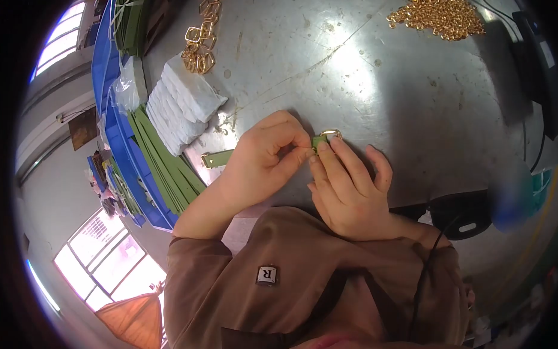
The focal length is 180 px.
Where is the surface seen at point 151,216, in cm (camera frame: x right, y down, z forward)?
(-61.8, 19.8, 70.9)

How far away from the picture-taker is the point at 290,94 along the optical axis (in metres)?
0.22

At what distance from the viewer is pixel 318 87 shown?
0.20 m

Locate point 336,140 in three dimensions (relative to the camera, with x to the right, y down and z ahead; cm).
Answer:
(7.0, -4.2, 21.4)

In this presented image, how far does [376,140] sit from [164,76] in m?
0.38

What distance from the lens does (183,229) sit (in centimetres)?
28.0

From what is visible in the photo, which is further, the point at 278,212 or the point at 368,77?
the point at 278,212

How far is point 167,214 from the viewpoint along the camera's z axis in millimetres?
499

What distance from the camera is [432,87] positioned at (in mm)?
135

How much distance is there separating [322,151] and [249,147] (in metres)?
0.09

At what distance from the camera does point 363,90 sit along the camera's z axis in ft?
0.59

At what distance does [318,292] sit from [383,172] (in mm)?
154

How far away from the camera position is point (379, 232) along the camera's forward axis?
21.2cm

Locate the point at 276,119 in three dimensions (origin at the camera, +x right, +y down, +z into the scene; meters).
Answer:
(-0.003, -0.065, 0.210)

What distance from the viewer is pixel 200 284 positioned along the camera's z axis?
19.7 centimetres

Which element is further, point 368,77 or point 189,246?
point 189,246

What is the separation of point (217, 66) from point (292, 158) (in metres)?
0.20

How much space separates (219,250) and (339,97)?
0.921 feet

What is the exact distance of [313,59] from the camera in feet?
0.61

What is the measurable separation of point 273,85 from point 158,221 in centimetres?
82.8
